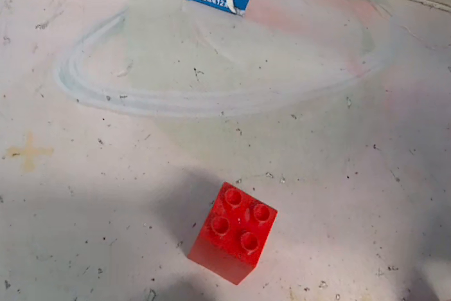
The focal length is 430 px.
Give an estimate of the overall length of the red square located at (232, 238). approximately 4.4 centimetres
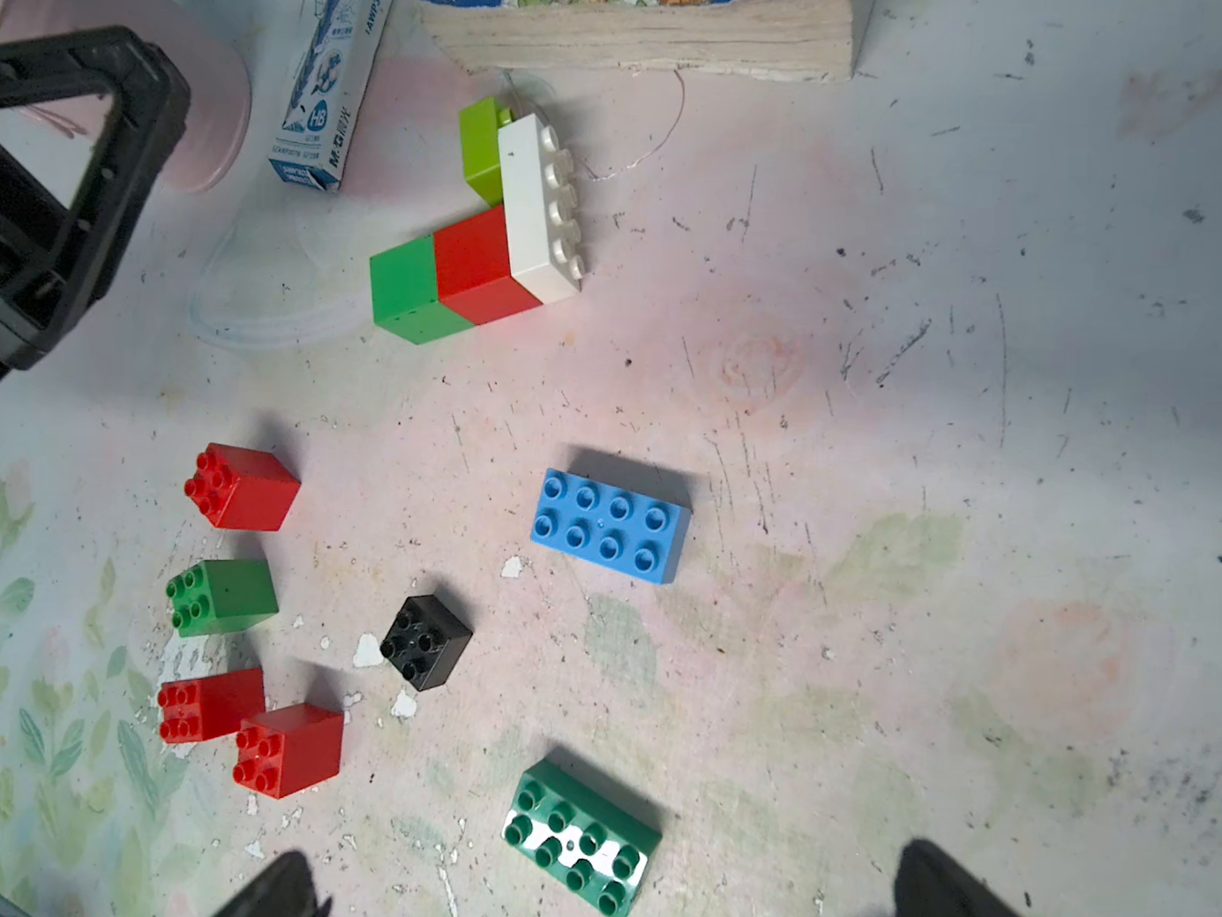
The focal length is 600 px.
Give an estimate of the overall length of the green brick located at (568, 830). approximately 6.2 centimetres
